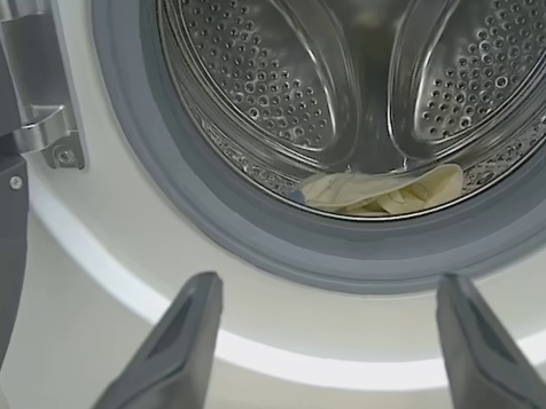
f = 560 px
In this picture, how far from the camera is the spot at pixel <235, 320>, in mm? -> Roughly 420 mm.
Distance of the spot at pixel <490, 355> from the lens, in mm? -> The depth is 78 mm.
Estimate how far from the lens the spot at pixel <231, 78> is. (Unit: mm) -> It's about 371 mm away.
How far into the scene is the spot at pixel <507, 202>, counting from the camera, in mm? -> Roughly 361 mm.
